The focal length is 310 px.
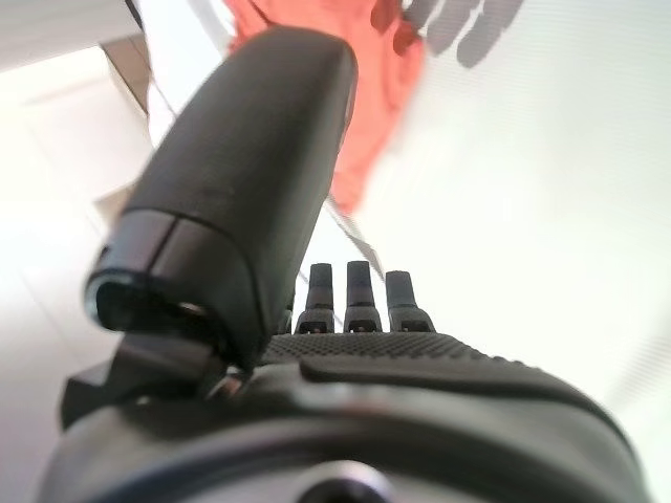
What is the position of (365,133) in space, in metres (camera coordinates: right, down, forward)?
(0.062, -0.130, 0.357)

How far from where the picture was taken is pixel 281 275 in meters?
0.062

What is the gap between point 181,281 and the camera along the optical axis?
47 millimetres

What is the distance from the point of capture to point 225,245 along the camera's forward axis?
5.1cm

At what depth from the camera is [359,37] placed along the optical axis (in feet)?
0.983

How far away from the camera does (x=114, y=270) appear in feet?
0.157

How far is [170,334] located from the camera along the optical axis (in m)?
0.052

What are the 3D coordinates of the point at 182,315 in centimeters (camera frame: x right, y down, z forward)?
(-2.0, 1.0, 5.0)

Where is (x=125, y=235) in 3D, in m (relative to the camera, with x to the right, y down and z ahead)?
(-0.029, -0.002, 0.051)

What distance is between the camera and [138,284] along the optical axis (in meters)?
0.048

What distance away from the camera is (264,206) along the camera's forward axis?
0.188 feet

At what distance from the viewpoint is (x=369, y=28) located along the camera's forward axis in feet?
0.951
